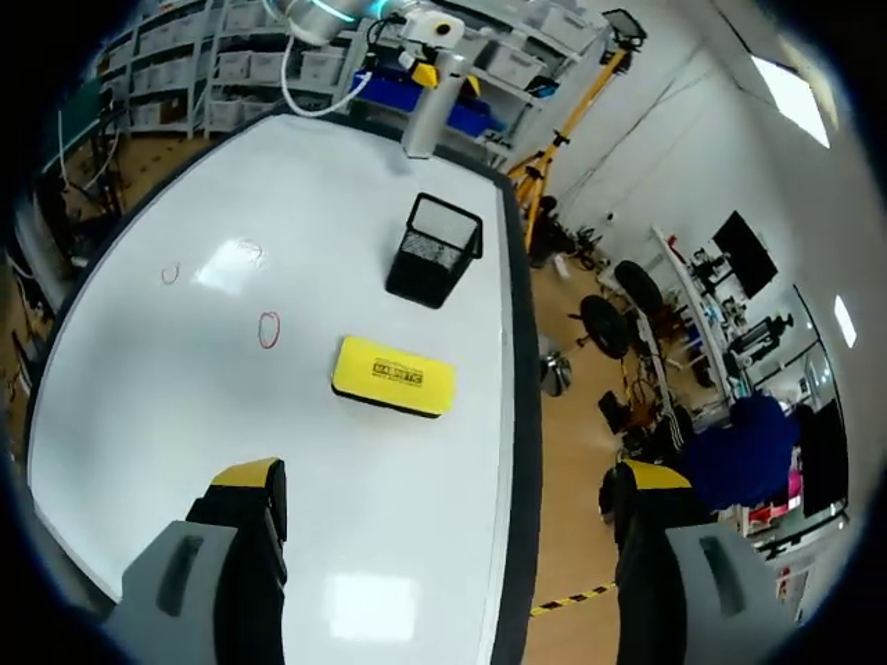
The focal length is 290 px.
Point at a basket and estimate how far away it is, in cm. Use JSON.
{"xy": [435, 251], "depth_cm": 27.2}
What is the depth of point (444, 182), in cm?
52.2
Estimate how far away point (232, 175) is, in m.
0.310
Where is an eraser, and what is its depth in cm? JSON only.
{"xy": [394, 377], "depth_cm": 25.2}
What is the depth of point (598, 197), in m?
2.266
